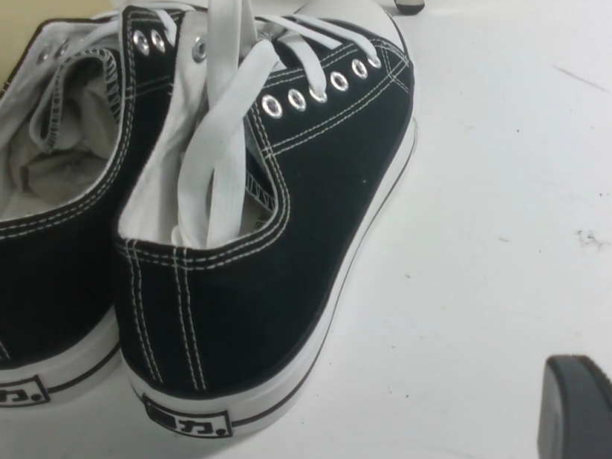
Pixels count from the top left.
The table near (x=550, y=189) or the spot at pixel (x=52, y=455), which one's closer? The spot at pixel (x=52, y=455)
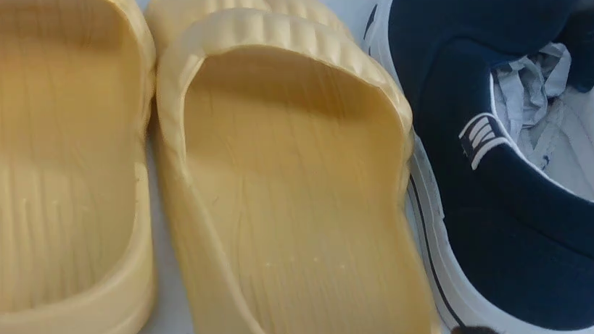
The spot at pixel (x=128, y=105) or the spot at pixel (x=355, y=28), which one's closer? The spot at pixel (x=128, y=105)
